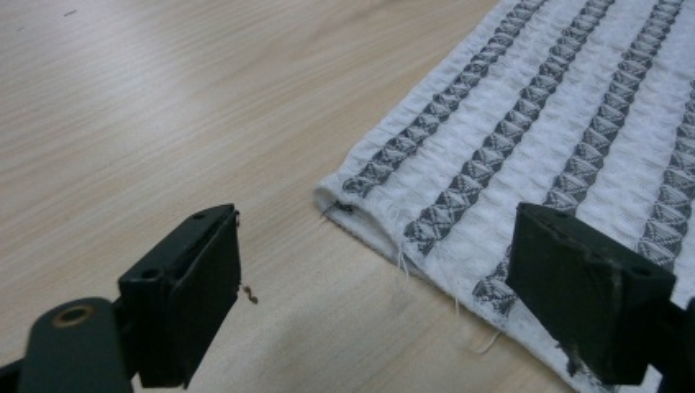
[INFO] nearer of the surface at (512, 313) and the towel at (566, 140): The surface at (512, 313).
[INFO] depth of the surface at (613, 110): 0.167 m.
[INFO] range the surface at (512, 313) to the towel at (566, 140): 0.087 m.
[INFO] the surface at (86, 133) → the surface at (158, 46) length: 0.073 m.
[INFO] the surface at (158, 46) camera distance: 0.216 m.
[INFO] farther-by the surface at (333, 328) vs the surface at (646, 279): 0.059 m.
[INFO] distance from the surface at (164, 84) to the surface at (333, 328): 0.162 m.
